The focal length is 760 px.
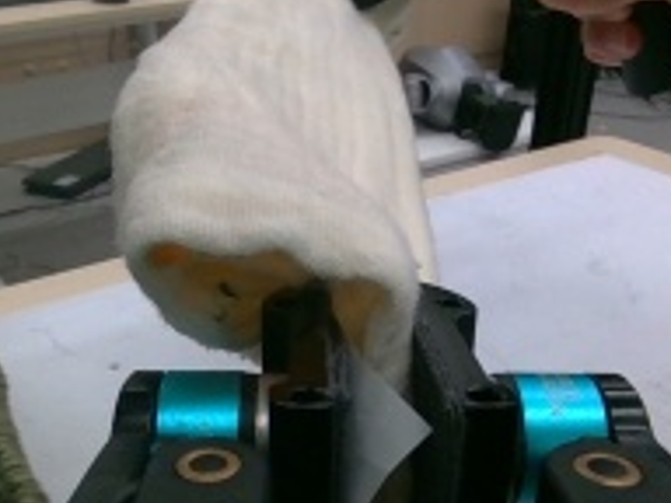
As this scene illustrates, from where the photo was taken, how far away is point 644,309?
48.4cm

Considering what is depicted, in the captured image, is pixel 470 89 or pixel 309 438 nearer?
pixel 309 438

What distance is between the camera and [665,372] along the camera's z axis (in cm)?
42.5

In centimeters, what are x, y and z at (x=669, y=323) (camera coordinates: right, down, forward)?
(20.1, 4.4, 47.0)

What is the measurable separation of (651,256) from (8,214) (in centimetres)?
202.9

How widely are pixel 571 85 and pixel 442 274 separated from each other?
116.1 cm

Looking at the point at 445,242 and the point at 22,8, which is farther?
the point at 22,8

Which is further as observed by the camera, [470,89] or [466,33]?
[466,33]

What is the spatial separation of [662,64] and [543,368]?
0.169 metres

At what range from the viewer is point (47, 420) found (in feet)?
1.231

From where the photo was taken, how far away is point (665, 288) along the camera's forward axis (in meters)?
0.509

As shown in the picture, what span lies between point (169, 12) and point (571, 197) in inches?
45.20

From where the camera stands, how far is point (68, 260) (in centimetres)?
194.8

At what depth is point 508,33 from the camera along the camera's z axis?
340.6 centimetres

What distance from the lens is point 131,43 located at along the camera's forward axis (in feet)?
7.562

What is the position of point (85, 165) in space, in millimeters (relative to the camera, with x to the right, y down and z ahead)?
(-796, -270, 2390)

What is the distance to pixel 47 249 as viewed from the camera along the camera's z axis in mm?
2002
